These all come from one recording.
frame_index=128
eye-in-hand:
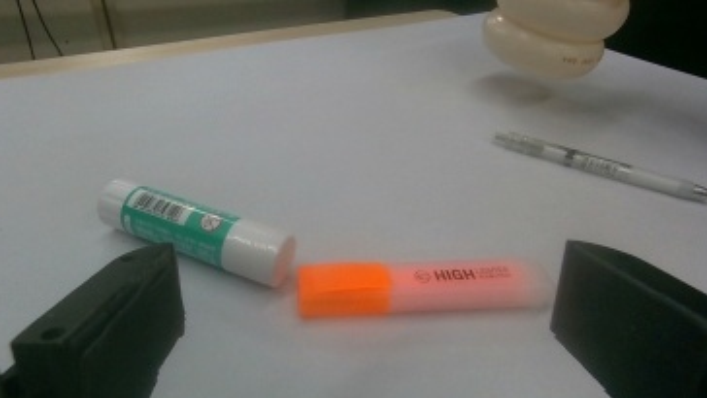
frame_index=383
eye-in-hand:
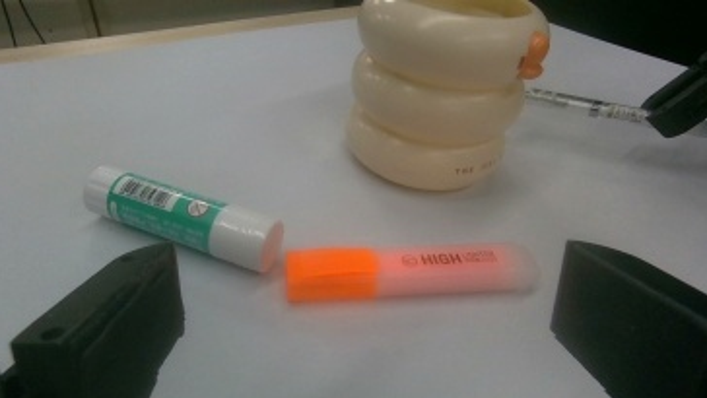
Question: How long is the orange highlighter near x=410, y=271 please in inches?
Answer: 4.5 inches

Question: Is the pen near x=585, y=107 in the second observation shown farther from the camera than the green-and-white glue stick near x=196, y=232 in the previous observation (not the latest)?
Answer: yes

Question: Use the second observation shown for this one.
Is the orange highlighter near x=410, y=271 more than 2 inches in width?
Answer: no

